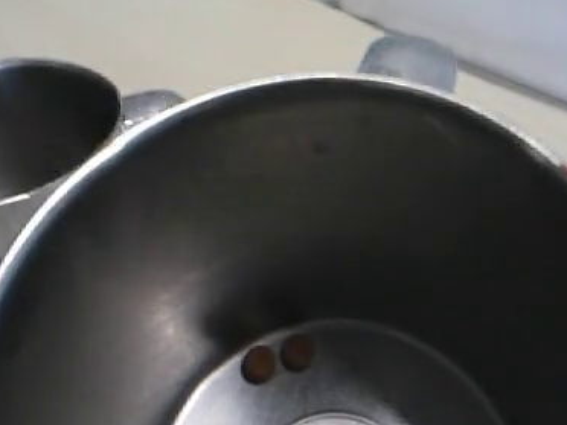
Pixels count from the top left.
Of point <325, 381> and point <415, 26>, the camera is closer to point <325, 381>.
The vector from point <168, 32> to point <522, 102> has a length of 22 cm.
Between point <322, 416> and point <522, 102>, the nearer to the camera turns out to be point <322, 416>.
The additional distance from the camera to point <168, 32>, beyond point <22, 178>, is 17 cm.
The distance between the lens and point <557, 29> is 38 cm.
The distance from point <322, 416> to point <22, 178> is 20 cm.
